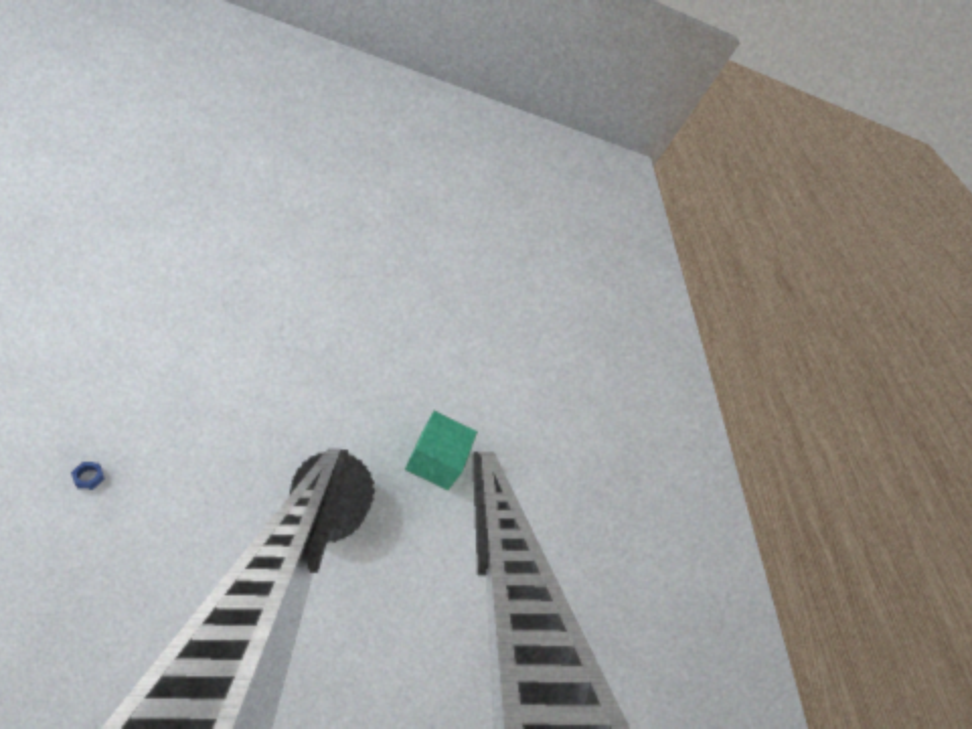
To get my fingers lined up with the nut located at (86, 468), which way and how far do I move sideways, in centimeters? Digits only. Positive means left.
18.7
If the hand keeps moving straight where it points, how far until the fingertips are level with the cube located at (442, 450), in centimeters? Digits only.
15.1
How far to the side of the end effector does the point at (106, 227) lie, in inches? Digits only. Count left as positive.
9.5
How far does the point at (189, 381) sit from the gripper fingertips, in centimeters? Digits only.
25.0
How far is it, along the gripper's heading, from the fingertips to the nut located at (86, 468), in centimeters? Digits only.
11.3
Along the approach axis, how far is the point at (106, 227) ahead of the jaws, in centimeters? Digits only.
26.9
